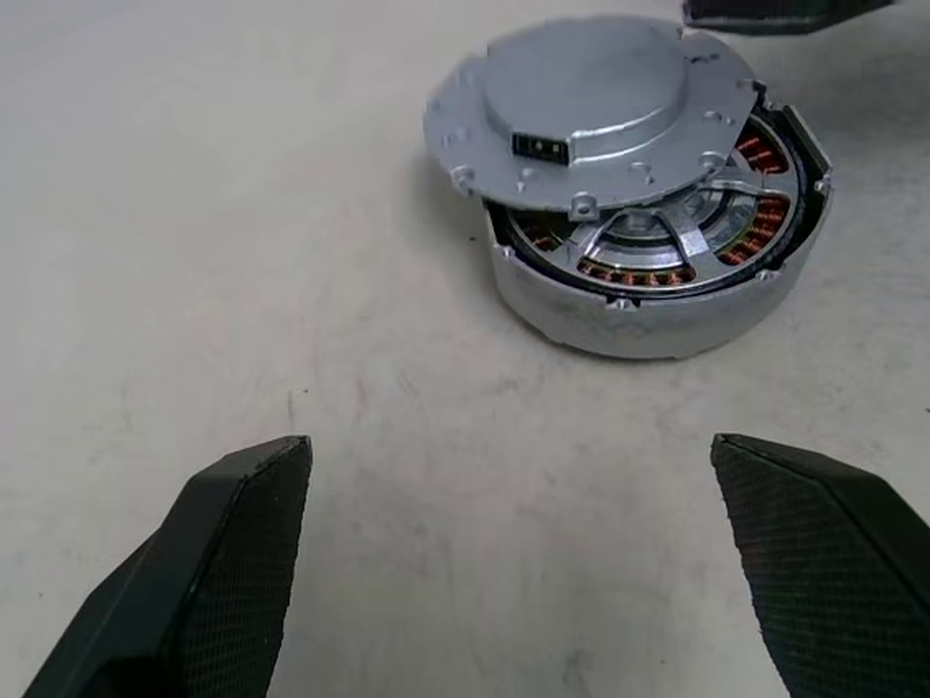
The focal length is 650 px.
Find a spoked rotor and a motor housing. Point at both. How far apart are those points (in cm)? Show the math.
Spoked rotor: at (662, 247), depth ≈ 15.5 cm
Motor housing: at (662, 315), depth ≈ 15.0 cm
Offset across the image ≈ 1.7 cm
Depth offset = 15.5 - 15.0 = 0.5 cm
Total distance = √(offset across the image² + depth offset²) = √(1.7² + 0.5²) = 1.8 cm
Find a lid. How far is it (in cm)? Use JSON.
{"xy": [588, 99], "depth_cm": 15.6}
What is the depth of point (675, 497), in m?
0.149
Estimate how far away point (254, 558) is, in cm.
7.7
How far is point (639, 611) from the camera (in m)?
0.138
